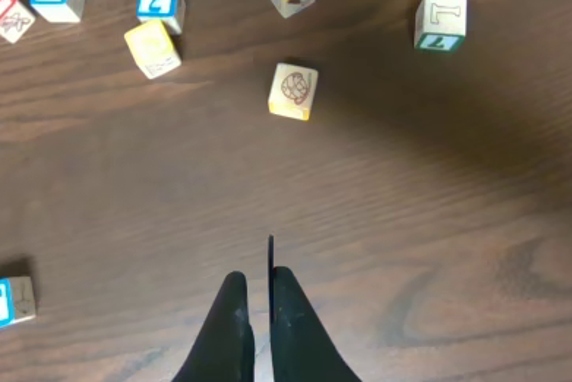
Jaw opening for the yellow cube at pixel (151, 44) (inches)? Just the number.
Answer:
1.2
